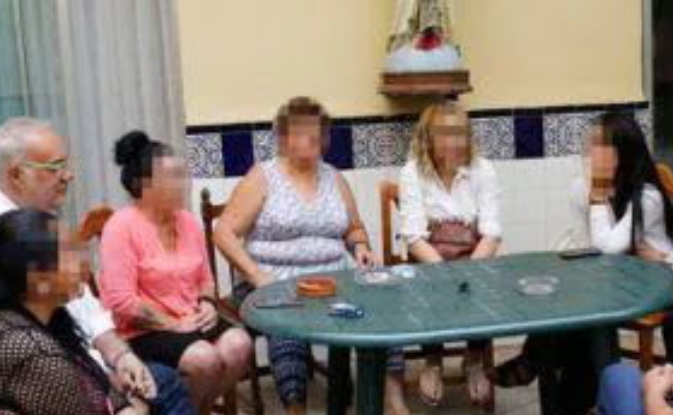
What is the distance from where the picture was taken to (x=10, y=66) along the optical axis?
4.30m

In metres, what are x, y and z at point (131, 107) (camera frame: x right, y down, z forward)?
(-0.83, -0.41, 4.34)

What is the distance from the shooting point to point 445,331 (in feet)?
7.85

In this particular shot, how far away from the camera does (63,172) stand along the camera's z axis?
8.64ft

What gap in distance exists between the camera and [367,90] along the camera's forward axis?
4147mm

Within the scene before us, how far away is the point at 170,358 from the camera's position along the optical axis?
306cm

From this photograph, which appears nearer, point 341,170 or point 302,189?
point 302,189

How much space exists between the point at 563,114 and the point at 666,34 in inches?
26.9

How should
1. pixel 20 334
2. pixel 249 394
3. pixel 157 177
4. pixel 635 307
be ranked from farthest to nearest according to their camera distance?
1. pixel 249 394
2. pixel 157 177
3. pixel 635 307
4. pixel 20 334

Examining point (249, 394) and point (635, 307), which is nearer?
point (635, 307)

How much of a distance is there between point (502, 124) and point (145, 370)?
2037 mm

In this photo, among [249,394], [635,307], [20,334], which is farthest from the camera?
[249,394]

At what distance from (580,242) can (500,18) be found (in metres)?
1.17

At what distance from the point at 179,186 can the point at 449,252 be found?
37.9 inches

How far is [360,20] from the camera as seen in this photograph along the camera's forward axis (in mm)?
4099

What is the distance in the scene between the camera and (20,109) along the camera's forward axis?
4.34 m

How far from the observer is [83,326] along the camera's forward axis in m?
2.70

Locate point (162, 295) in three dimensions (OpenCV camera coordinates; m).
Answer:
(-0.52, 0.26, 3.18)

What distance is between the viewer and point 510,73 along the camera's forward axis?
417 cm

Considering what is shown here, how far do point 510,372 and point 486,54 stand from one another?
1.31m

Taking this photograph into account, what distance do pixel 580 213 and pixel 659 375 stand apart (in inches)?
56.7

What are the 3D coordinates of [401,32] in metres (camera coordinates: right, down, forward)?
(0.24, -0.65, 3.92)

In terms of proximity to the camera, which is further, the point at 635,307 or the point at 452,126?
the point at 452,126
